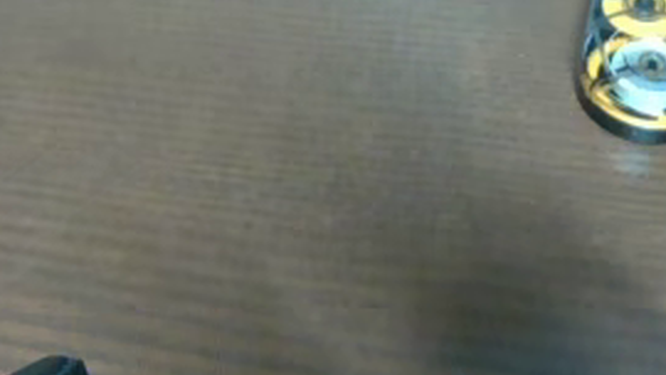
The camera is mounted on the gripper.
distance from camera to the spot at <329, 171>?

Maybe 249 millimetres.

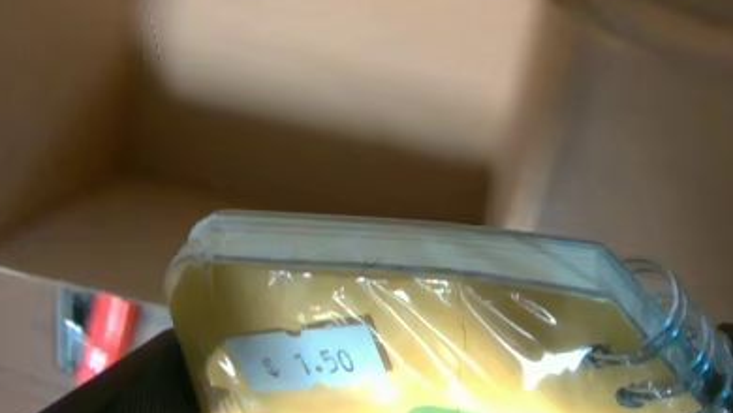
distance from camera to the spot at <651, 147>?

Maybe 270 millimetres.

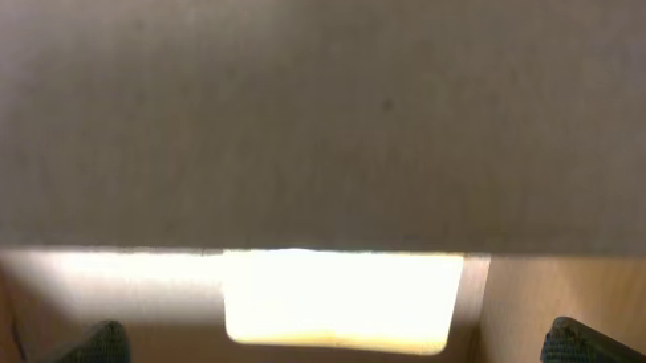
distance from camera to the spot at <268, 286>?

Maybe 156 millimetres.

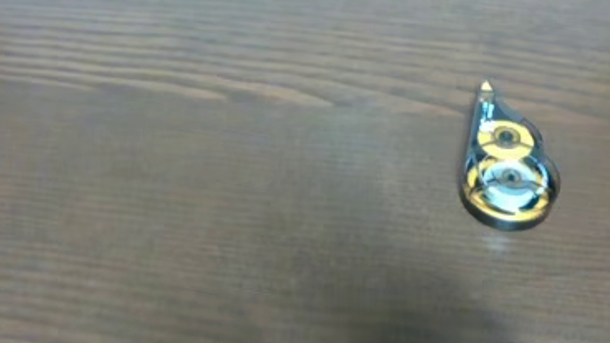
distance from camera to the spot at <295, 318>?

Maybe 223 millimetres.

